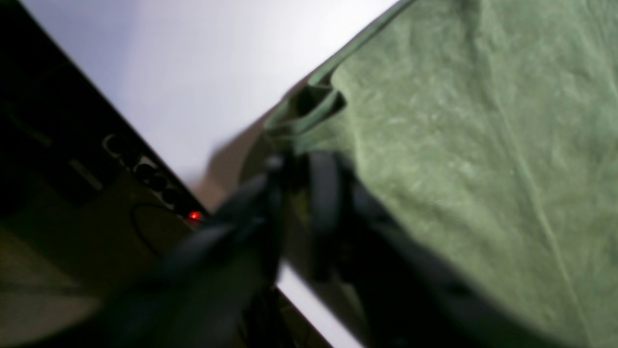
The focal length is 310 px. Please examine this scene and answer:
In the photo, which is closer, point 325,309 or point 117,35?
point 117,35

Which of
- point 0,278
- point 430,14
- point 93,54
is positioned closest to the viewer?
point 93,54

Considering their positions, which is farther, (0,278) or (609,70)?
(0,278)

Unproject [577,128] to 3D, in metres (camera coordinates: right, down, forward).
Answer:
(0.172, -0.029, 0.203)

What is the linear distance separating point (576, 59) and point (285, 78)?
0.604ft

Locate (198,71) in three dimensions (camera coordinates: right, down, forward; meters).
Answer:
(-0.048, -0.044, 0.137)

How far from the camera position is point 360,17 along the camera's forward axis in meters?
0.158

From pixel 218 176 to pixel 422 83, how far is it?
113 millimetres

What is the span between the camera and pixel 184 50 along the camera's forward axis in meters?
0.134

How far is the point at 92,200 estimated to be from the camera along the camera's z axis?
79.0 centimetres

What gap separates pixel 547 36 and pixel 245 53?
17.7 centimetres

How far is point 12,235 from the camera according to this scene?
748 mm

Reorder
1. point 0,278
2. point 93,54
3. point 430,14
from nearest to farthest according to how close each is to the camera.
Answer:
point 93,54
point 430,14
point 0,278

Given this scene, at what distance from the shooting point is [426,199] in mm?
170

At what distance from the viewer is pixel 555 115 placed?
19.7cm

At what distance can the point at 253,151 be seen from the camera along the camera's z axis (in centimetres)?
14.9

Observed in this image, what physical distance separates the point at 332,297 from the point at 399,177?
0.253ft

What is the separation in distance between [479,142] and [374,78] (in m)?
0.073

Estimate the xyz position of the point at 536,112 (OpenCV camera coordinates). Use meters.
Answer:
(0.138, -0.037, 0.192)

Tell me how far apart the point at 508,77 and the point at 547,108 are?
3.8 cm

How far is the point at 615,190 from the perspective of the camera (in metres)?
0.220

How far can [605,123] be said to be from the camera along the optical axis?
210 mm

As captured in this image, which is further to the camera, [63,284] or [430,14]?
[63,284]
